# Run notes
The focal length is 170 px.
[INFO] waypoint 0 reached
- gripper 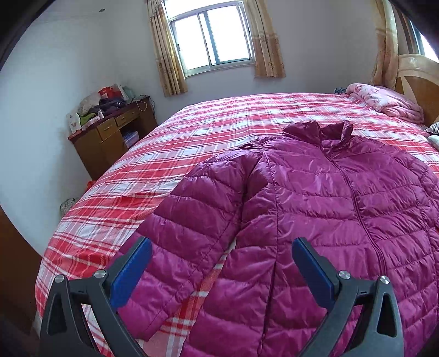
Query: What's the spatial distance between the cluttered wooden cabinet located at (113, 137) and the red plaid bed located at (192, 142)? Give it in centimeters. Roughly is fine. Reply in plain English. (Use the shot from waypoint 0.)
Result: About 143cm.
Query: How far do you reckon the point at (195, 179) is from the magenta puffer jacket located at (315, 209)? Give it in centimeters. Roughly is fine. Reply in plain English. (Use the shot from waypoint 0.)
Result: I get 20cm.
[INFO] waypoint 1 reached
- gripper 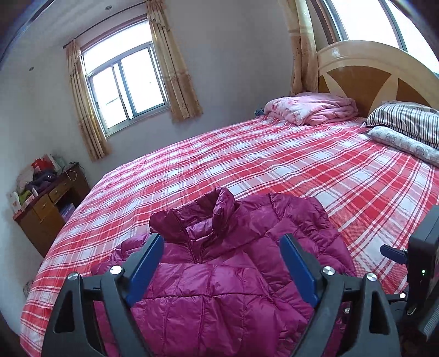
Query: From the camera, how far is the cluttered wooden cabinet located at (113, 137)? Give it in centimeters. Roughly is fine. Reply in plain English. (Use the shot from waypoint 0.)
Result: Approximately 147cm.
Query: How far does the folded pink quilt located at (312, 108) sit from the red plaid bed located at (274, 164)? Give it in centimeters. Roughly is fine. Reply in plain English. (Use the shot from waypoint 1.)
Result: Roughly 56cm in a straight line.
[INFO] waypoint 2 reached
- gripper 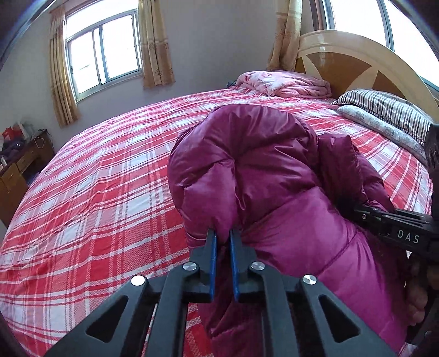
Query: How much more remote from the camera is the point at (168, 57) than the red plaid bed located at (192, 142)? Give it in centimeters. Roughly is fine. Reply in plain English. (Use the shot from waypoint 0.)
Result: It's 104cm farther away.
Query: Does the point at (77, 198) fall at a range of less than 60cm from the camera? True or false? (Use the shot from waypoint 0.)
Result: False
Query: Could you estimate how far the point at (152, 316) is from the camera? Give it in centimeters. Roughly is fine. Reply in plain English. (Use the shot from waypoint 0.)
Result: That's 15cm.
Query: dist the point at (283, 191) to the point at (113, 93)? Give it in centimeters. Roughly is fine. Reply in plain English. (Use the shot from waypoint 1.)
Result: Best guess: 233cm.
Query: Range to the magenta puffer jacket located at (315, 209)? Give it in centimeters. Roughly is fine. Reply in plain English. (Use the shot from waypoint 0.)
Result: Approximately 21cm.
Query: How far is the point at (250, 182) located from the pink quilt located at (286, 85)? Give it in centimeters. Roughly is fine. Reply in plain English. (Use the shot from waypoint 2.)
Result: About 93cm, straight-line.
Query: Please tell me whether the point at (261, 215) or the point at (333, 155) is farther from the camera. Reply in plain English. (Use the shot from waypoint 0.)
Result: It's the point at (333, 155).
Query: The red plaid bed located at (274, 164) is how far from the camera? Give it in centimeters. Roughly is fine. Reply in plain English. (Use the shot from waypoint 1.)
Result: 51cm, roughly.
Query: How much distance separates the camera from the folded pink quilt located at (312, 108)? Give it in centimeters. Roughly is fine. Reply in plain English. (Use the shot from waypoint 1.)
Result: The camera is 76cm from the folded pink quilt located at (312, 108).
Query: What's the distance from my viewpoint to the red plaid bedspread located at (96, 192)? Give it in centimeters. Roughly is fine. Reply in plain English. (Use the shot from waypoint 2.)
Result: 30cm from the camera.
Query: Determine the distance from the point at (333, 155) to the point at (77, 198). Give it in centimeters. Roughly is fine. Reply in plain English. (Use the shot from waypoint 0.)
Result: roughly 229cm
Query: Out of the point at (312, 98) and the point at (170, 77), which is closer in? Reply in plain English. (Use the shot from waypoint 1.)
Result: The point at (312, 98) sits closer.
